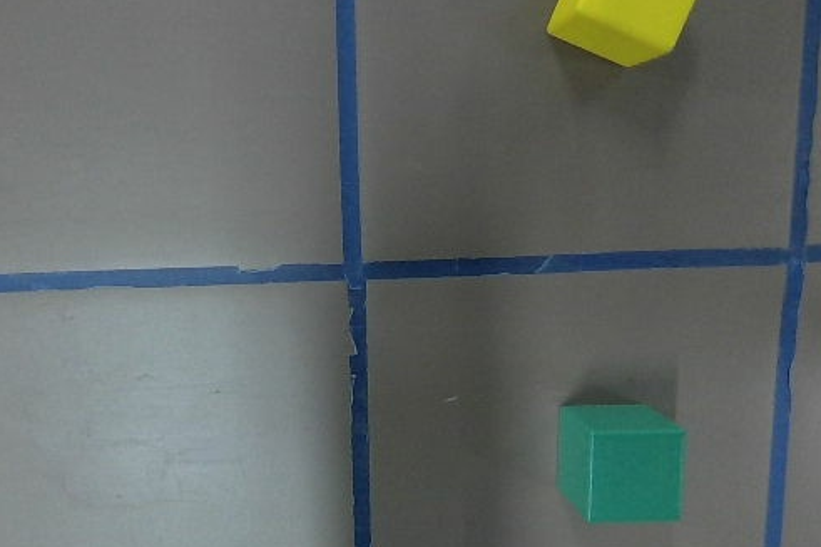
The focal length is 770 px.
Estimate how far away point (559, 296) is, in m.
0.426
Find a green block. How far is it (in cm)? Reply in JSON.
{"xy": [621, 452], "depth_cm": 39.3}
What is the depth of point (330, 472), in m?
0.443
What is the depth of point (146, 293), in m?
0.424
